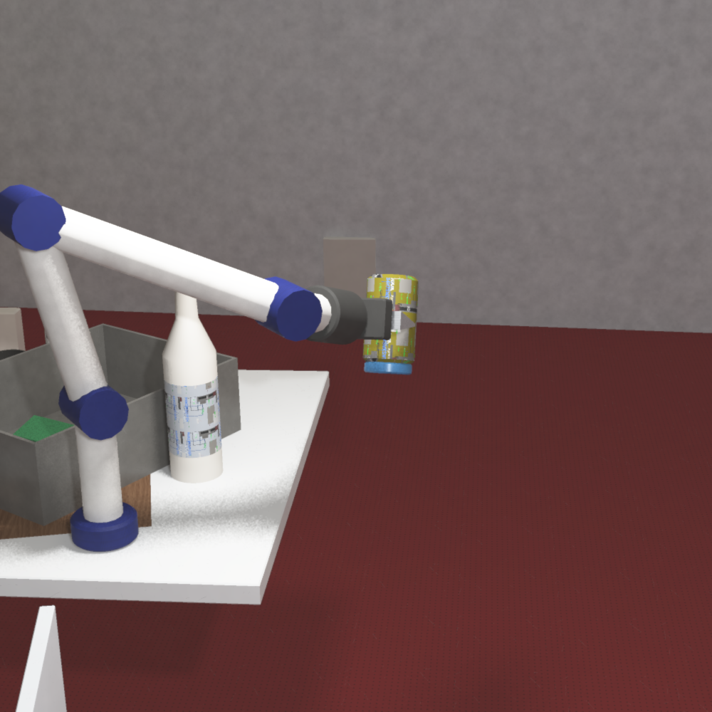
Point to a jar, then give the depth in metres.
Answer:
(401, 340), 1.891 metres

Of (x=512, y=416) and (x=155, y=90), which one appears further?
(x=155, y=90)

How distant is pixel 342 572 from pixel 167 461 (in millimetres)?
1442

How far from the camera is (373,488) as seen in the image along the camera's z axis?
3.794 meters

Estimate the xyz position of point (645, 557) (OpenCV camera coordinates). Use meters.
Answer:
(0.733, 0.511, 3.380)

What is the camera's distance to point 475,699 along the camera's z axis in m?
2.819

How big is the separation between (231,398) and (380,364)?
29.1 cm

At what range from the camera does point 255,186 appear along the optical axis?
5104mm

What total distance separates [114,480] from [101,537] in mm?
76

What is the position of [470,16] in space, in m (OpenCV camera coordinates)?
(0.409, -1.209, 4.748)

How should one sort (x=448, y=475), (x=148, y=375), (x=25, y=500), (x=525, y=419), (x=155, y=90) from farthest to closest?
(x=155, y=90) > (x=525, y=419) > (x=448, y=475) > (x=148, y=375) > (x=25, y=500)

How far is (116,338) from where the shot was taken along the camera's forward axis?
7.253ft

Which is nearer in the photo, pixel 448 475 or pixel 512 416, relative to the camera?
pixel 448 475

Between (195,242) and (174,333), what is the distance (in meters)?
3.407

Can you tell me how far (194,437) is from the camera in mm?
1894

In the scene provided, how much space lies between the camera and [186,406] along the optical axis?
1.878 m

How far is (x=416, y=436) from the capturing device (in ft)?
13.551

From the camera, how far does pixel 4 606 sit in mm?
3215
